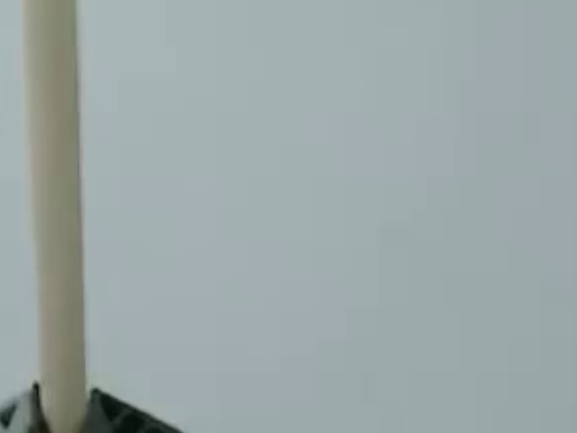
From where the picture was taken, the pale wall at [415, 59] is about 0.376 m away.
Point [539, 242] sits 0.397 m from the camera.
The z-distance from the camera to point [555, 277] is 0.400 m.
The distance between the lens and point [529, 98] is 0.383 m.
